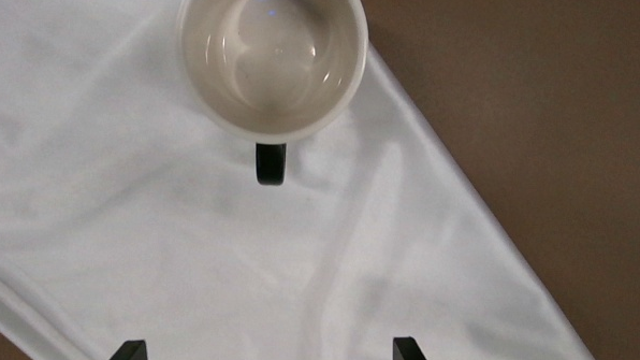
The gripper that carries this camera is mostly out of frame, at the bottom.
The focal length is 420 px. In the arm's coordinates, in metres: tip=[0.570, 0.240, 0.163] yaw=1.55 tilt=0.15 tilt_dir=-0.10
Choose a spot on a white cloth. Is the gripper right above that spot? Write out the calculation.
White cloth: at (116, 220)
Where the gripper would land: (284, 218)
Error right in the picture: about -0.126 m
Error up in the picture: about 0.000 m
Picture right, in the arm's axes = (cos(yaw), sin(yaw)) = (cos(1.55), sin(1.55)) = (0.021, 1.000)
Picture up, in the arm's axes = (-sin(yaw), cos(yaw)) = (-1.000, 0.021)
Move = error right * picture right + error up * picture up = -0.126 * (0.021, 1.000) + 0.000 * (-1.000, 0.021) = (-0.003, -0.126) m
Target = tip + move = (0.570, 0.240) + (-0.003, -0.126) = (0.567, 0.114) m
Length of the move = sqrt((-0.003)^2 + (-0.126)^2) = 0.126 m
Lined up (within 0.02 m)? 0.126 >= 0.02, so no
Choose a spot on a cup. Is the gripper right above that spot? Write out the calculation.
Cup: at (273, 29)
Where the gripper would land: (284, 218)
Error right in the picture: about -0.005 m
Error up in the picture: about 0.133 m
Picture right, in the arm's axes = (cos(yaw), sin(yaw)) = (cos(1.55), sin(1.55)) = (0.021, 1.000)
Picture up, in the arm's axes = (-sin(yaw), cos(yaw)) = (-1.000, 0.021)
Move = error right * picture right + error up * picture up = -0.005 * (0.021, 1.000) + 0.133 * (-1.000, 0.021) = (-0.133, -0.002) m
Target = tip + move = (0.570, 0.240) + (-0.133, -0.002) = (0.437, 0.238) m
Length of the move = sqrt((-0.133)^2 + (-0.002)^2) = 0.133 m
Lined up (within 0.02 m)? 0.133 >= 0.02, so no
